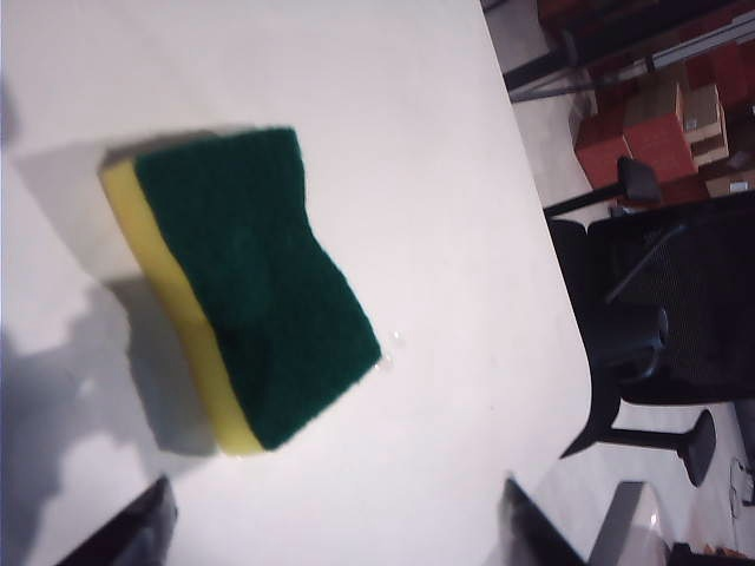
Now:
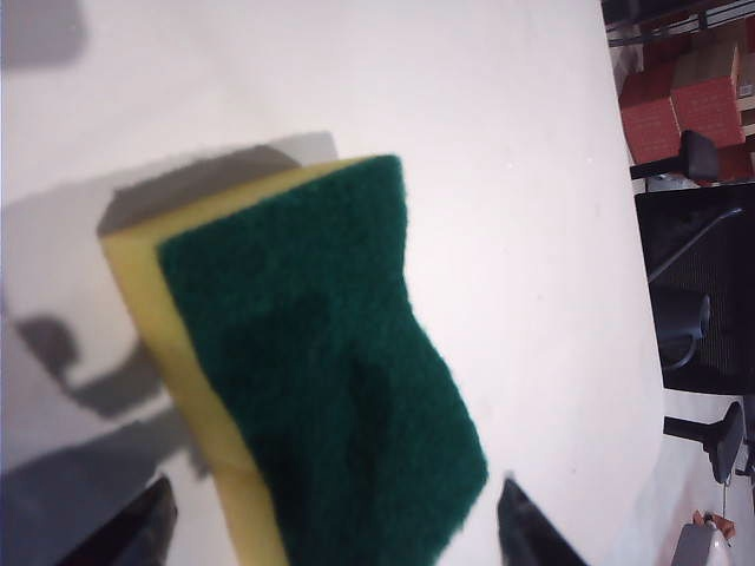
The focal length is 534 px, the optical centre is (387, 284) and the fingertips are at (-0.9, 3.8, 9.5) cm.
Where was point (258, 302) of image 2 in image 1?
[197, 203]
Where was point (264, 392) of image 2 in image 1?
[204, 256]
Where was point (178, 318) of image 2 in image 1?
[147, 205]
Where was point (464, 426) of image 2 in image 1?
[358, 315]
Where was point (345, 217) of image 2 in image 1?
[253, 159]
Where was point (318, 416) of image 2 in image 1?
[243, 281]
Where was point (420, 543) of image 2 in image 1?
[323, 380]
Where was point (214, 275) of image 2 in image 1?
[167, 179]
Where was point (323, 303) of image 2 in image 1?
[242, 211]
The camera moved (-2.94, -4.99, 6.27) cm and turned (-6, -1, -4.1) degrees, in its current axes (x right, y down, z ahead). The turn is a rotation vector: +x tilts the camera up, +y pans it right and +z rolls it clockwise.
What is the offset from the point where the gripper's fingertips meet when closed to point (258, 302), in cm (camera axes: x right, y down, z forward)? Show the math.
Same point in image 1: (197, 203)
Lens distortion: small
Without the rotation = (197, 203) rotated by (6, 1, 4.1) degrees = (212, 132)
Disparity in y = 132 − 302 = -170 px
Pixels from centre = 132 − 284 = -152 px
Depth = (focal length × move down − pixels from centre × move ahead) ÷ disparity = (534 × (-4.99) − (-152) × 6.27) ÷ (-170) = (-2664.66 − (-953.04)) ÷ (-170) = -1711.62 ÷ (-170) = 10.1 cm
Right of the camera = (x − centre x) × depth ÷ focal length = (258 − 387) × 10.1 ÷ 534 = -2.4 cm
Down from the camera = (y − centre y) × depth ÷ focal length = (302 − 284) × 10.1 ÷ 534 = 0.3 cm
From the fingertips = (right, down, depth) − fingertips = (-2.4, 0.3, 10.1) − (-0.9, 3.8, 9.5) = (-1.5, -3.5, 0.6) cm
Is that point where the fingertips would close? no
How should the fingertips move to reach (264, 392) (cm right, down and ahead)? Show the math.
Same point in image 1: (204, 256)
Lens distortion: small
Without the rotation = (204, 256) rotated by (6, 1, 4.1) degrees = (217, 187)
Disparity in y = 187 − 392 = -205 px
Pixels from centre = 187 − 284 = -97 px
Depth = (focal length × move down − pixels from centre × move ahead) ÷ disparity = (534 × (-4.99) − (-97) × 6.27) ÷ (-205) = (-2664.66 − (-608.19)) ÷ (-205) = -2056.47 ÷ (-205) = 10.0 cm
Right of the camera = (x − centre x) × depth ÷ focal length = (264 − 387) × 10.0 ÷ 534 = -2.3 cm
Down from the camera = (y − centre y) × depth ÷ focal length = (392 − 284) × 10.0 ÷ 534 = 2.0 cm
From the fingertips = (right, down, depth) − fingertips = (-2.3, 2.0, 10.0) − (-0.9, 3.8, 9.5) = (-1.4, -1.8, 0.5) cm
Is that point where the fingertips would close? maybe
